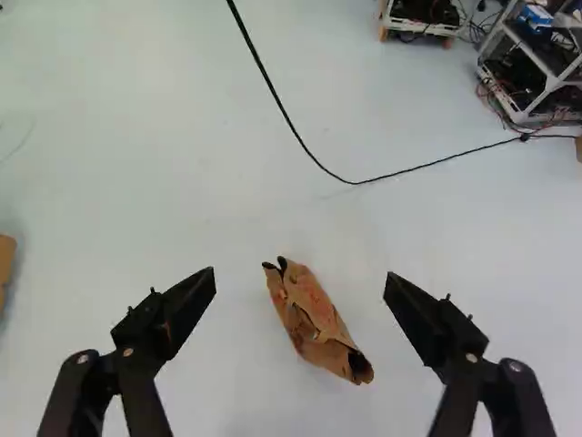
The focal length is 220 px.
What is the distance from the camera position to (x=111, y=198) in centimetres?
101.8

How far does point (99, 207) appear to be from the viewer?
3.274ft

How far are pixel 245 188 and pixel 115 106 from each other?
0.972 m

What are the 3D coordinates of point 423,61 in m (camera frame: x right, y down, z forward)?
(0.882, -1.161, 1.500)

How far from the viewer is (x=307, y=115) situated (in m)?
1.253

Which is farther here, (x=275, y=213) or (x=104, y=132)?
(x=104, y=132)

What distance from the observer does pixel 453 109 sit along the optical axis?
51.66 inches

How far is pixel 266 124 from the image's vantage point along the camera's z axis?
121.9 cm

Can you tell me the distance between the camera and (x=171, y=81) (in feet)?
4.408

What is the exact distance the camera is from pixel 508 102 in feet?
4.100

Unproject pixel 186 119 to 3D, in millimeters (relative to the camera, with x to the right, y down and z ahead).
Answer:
(-626, -604, 1222)

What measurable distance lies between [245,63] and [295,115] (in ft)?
1.876

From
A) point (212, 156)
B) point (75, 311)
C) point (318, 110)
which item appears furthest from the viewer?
point (318, 110)

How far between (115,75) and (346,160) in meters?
1.566

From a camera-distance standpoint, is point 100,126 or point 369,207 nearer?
point 369,207

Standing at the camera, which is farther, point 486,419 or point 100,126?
point 100,126

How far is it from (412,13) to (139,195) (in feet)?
6.953

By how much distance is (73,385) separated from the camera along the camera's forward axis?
8.6cm

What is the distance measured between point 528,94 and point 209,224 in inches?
75.24

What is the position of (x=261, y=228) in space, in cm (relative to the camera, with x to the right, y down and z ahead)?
(-16.4, 0.9, 97.6)

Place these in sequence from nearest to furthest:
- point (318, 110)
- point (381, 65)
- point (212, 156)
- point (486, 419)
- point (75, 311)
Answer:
point (486, 419), point (75, 311), point (212, 156), point (318, 110), point (381, 65)

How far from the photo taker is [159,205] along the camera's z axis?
1.011m

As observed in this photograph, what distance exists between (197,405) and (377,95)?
1.761m
